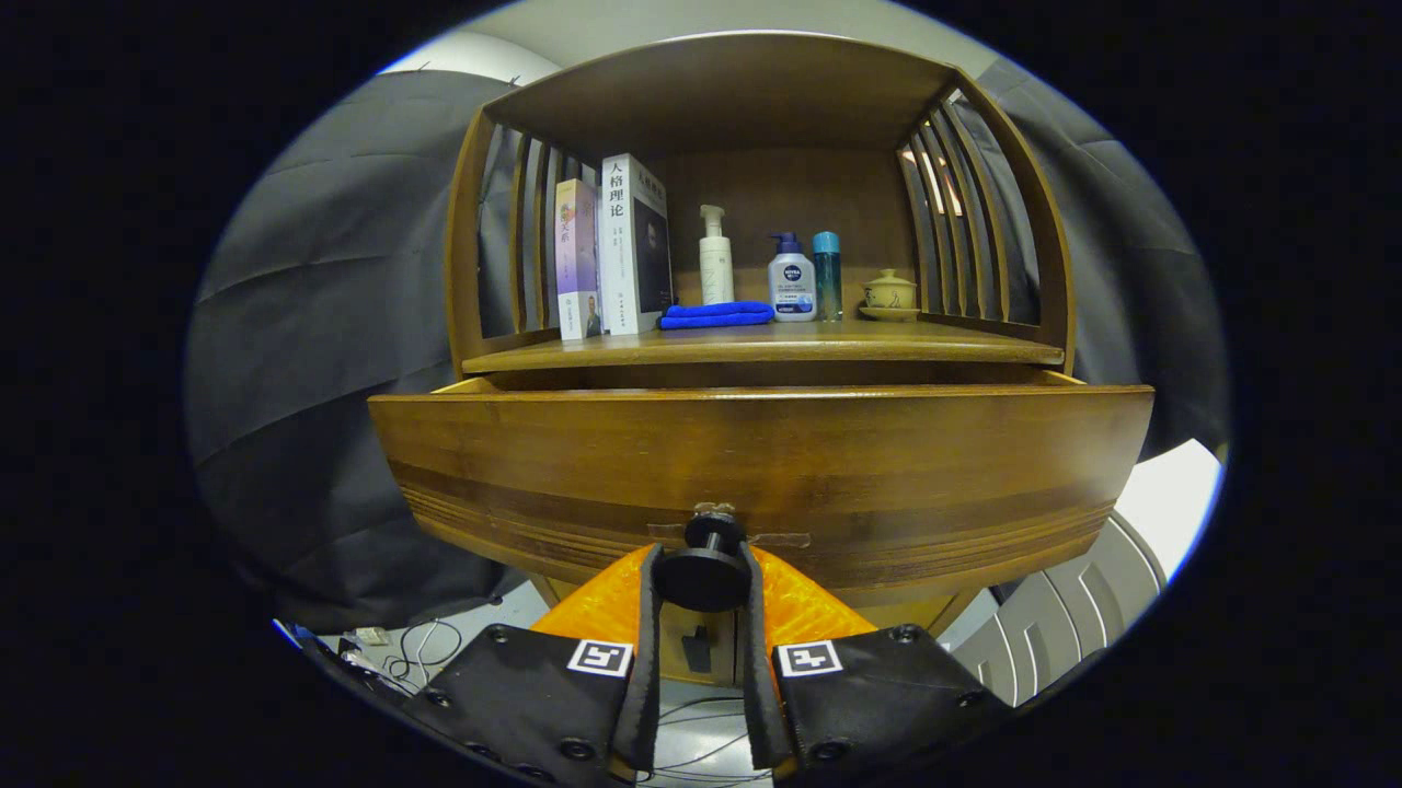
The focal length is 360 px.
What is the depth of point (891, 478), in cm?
13.4
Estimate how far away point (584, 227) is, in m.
0.37
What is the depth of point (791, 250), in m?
0.43
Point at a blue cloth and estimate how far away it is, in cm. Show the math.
Location: (747, 313)
Endpoints: (661, 318), (773, 311)
Size in the image = √((773 - 661)² + (318 - 311)²) = 112 px
Real size ≈ 13.5 cm
Depth = focal length · real size / size in the image = 360 · 13.5 / 112 = 43.4 cm
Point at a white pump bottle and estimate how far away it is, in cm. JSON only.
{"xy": [717, 282], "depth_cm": 45.6}
